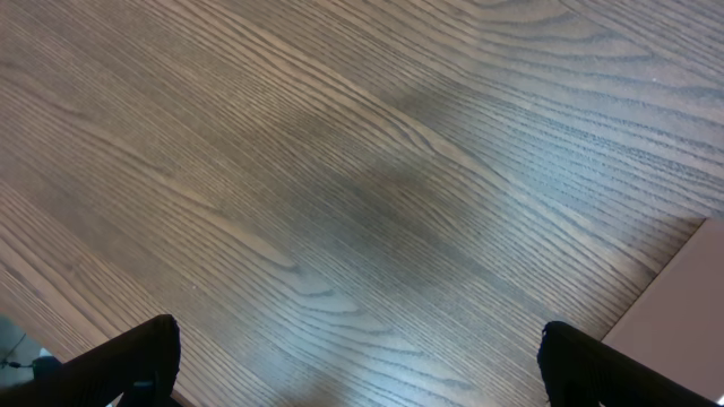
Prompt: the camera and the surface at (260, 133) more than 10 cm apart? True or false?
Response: True.

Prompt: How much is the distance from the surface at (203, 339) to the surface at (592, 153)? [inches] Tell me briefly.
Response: The 3D distance between the surface at (203, 339) and the surface at (592, 153) comes to 15.2 in.

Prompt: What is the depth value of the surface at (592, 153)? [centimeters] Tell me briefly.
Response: The z-distance from the camera to the surface at (592, 153) is 27.2 cm.

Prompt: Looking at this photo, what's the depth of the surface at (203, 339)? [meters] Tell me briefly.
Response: From the viewpoint of this photo, the surface at (203, 339) is 0.366 m away.

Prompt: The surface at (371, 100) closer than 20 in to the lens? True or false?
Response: True.

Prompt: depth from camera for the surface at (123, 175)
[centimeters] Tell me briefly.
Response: Seen from the camera, the surface at (123, 175) lies at a depth of 36.7 cm.

